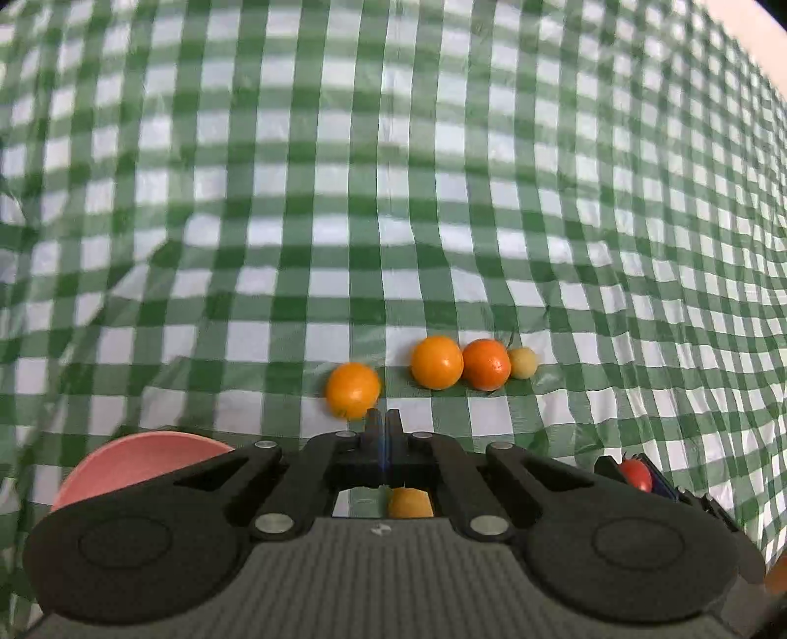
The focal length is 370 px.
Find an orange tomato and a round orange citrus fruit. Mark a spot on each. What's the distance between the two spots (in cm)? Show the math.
Orange tomato: at (353, 385), depth ≈ 23.7 cm
Round orange citrus fruit: at (436, 364), depth ≈ 25.0 cm
Offset in the image plane ≈ 5.7 cm
Depth offset = 25.0 − 23.7 = 1.3 cm
Distance = √(offset in the image plane² + depth offset²) = √(5.7² + 1.3²) = 5.8 cm
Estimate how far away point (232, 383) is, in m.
0.244
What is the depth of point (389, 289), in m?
0.304
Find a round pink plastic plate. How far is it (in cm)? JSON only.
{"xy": [129, 460], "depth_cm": 18.1}
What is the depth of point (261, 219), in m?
0.321
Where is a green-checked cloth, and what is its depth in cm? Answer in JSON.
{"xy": [244, 198], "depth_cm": 32.1}
